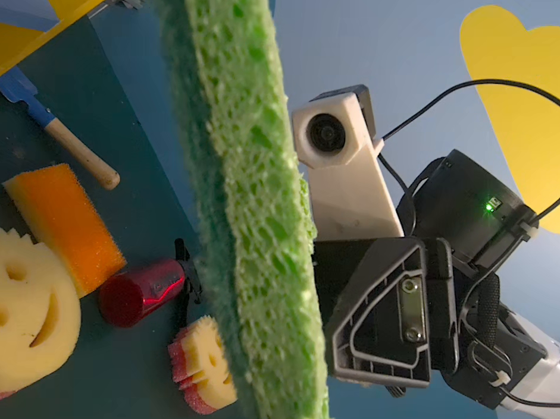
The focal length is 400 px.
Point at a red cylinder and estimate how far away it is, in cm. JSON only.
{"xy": [142, 296], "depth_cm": 37.7}
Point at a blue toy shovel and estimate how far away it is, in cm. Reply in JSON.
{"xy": [22, 95], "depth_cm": 39.8}
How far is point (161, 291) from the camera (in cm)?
41.7
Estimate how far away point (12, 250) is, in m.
0.275
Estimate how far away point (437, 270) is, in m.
0.220
